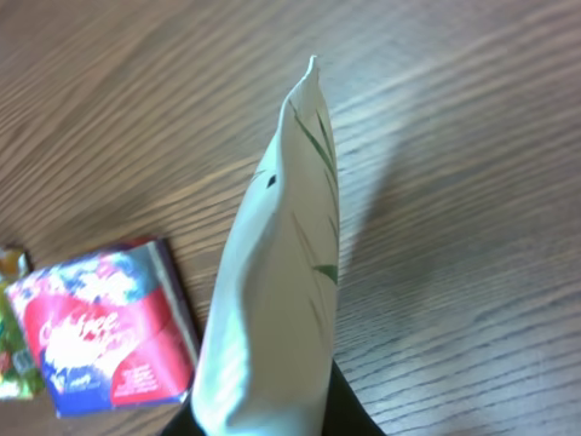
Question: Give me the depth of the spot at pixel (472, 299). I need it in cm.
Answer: Maybe 26.9 cm.

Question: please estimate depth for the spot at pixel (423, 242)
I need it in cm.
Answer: I'd estimate 27.2 cm.

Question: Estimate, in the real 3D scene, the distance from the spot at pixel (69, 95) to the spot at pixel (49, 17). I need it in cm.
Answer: It's about 6.6 cm.

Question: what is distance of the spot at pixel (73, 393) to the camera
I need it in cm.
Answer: Its depth is about 29.9 cm.

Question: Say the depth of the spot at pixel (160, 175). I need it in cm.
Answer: Its depth is about 31.4 cm.

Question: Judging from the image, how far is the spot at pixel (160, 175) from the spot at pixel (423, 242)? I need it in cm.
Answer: roughly 20.7 cm

